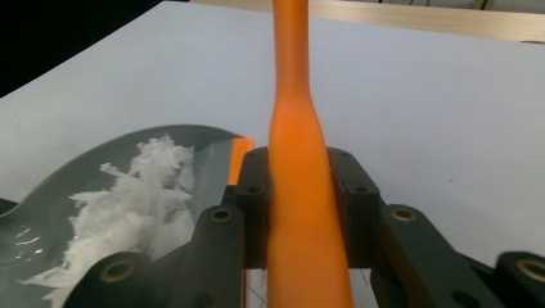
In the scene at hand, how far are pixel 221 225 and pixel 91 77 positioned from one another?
39.5 cm

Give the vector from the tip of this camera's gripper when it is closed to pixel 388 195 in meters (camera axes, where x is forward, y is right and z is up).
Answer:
(0.069, 0.067, -0.021)

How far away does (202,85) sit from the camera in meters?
0.31

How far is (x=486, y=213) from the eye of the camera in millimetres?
162

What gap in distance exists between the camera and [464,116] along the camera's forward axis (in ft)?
0.70

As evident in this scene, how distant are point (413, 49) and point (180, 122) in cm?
24.2

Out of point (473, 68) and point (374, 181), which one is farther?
point (473, 68)

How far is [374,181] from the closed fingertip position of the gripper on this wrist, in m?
0.10

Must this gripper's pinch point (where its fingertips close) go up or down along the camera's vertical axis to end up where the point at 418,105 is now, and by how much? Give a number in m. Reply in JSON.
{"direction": "up", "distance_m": 0.046}

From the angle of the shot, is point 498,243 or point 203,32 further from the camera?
point 203,32

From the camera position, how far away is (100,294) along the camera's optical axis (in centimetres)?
5.0

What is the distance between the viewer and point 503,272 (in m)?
0.06

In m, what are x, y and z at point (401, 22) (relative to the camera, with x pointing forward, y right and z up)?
(0.352, 0.164, 0.166)

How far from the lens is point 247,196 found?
7.8cm

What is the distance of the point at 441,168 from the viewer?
0.19 meters

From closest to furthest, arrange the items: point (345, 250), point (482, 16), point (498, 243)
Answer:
point (345, 250) < point (498, 243) < point (482, 16)

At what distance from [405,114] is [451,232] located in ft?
0.33

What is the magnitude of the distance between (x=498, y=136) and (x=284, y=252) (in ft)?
0.66

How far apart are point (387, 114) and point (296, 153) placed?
0.16m

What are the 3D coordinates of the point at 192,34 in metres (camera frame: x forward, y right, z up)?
(0.398, -0.114, 0.171)

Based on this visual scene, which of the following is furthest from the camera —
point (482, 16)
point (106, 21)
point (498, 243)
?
point (106, 21)

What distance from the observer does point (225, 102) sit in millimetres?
278

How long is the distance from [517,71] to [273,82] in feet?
0.69

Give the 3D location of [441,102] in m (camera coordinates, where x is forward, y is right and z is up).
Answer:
(0.227, 0.138, 0.042)

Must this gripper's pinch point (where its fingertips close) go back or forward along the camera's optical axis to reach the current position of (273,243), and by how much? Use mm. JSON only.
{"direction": "back", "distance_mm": 35}

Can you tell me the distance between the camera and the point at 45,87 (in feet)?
1.22

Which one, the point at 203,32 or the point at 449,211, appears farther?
the point at 203,32
